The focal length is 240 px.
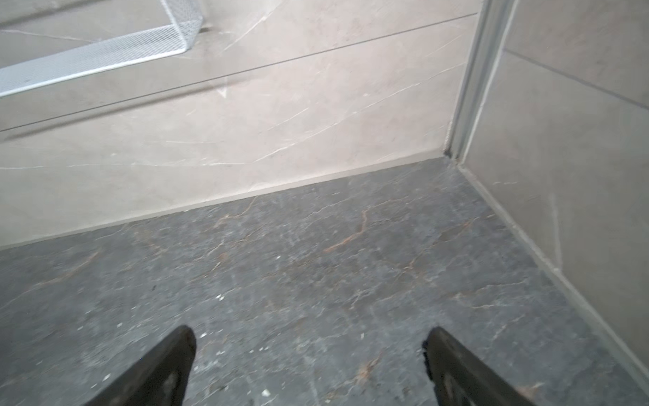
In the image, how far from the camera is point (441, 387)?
8.7 cm

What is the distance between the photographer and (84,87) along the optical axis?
368 mm

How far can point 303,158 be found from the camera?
50.8 centimetres

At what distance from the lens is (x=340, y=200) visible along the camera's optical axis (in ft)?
1.59

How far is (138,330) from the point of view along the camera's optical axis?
35.3 centimetres

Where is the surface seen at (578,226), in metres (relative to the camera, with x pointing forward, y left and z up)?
(0.345, -0.349, -0.030)

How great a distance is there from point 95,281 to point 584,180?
79.2 centimetres

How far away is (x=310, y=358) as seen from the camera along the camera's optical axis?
305 mm

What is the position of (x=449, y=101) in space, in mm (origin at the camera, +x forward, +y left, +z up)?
(486, -248, 188)

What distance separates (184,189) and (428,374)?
529mm

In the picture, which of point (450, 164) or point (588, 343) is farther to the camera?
point (450, 164)

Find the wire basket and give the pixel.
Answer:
[97,58]

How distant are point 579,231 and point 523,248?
0.06 m

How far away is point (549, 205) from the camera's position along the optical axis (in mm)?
379

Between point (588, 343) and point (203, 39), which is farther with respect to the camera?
point (203, 39)

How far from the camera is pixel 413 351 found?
0.30 meters

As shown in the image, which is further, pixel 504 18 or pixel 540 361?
pixel 504 18

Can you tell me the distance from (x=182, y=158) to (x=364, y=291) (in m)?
0.42
